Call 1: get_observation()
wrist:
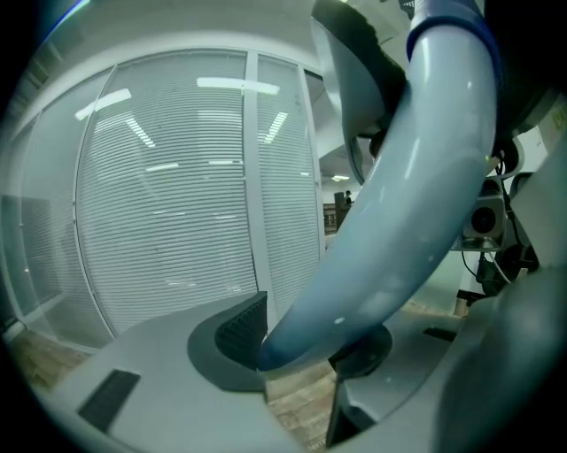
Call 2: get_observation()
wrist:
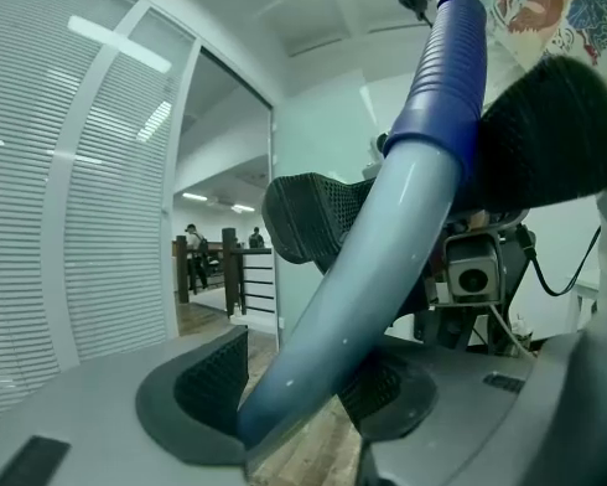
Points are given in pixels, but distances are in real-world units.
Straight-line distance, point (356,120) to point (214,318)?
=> approximately 3167 millimetres
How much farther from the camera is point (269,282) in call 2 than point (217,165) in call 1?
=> 1751 millimetres
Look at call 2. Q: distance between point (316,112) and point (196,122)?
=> approximately 3330 millimetres
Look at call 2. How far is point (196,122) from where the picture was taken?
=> approximately 3230 millimetres
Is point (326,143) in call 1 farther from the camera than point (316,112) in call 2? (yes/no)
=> yes
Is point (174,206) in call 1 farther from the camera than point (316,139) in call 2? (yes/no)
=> no
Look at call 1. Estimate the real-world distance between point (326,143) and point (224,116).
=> approximately 2808 millimetres
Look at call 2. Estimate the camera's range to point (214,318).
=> approximately 2695 millimetres
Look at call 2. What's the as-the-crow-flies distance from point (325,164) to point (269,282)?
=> approximately 1658 millimetres
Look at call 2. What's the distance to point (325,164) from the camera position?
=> approximately 1459 millimetres
